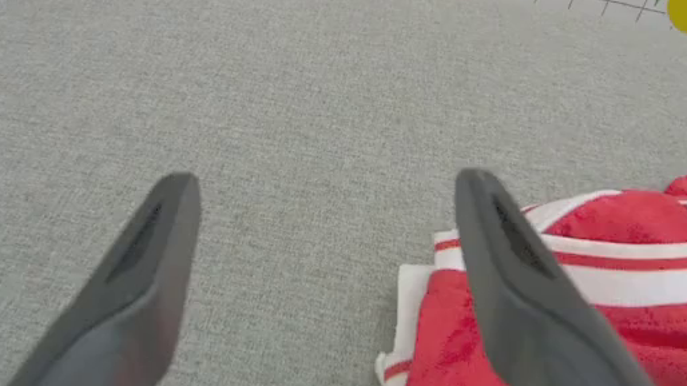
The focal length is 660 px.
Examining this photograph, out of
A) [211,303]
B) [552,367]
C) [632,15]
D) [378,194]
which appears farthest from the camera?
[632,15]

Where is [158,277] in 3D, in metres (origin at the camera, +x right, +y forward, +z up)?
(-0.025, 0.086, -0.011)

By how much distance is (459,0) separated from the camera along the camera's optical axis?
0.435 meters

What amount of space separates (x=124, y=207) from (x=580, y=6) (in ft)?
2.853

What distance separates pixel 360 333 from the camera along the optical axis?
0.220 meters

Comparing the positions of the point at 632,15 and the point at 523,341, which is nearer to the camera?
the point at 523,341

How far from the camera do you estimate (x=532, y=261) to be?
0.090m

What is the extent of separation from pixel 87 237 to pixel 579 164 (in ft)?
0.692

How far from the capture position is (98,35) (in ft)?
1.078

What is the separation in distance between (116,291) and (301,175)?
186mm

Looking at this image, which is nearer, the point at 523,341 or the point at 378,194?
the point at 523,341

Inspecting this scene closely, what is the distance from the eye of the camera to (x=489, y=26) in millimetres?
403

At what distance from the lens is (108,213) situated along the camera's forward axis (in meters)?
0.241

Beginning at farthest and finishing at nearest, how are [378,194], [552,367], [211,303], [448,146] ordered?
[448,146]
[378,194]
[211,303]
[552,367]

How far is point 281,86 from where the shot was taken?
1.027ft

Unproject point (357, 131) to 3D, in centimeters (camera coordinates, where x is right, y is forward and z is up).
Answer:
(0.6, 29.3, 2.8)

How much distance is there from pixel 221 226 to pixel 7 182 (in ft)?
0.283

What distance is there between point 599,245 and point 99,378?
16.5cm

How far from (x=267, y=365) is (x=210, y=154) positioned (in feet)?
0.325

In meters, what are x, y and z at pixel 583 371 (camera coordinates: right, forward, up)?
(0.026, 0.074, -0.019)

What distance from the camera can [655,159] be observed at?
1.023 feet

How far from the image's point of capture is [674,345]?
0.632 ft

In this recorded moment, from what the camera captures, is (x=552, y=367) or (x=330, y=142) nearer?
(x=552, y=367)
